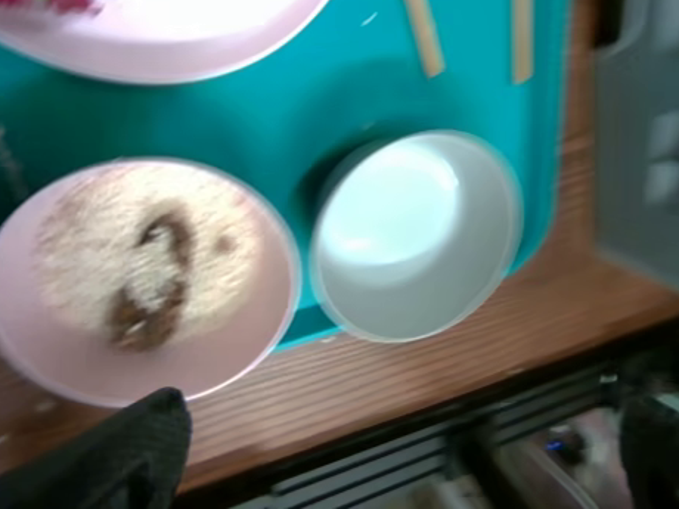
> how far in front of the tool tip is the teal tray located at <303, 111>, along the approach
approx. 7.1 inches
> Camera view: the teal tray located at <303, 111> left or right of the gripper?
left
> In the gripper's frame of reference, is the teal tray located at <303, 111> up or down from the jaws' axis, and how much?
up: 1.0 inches
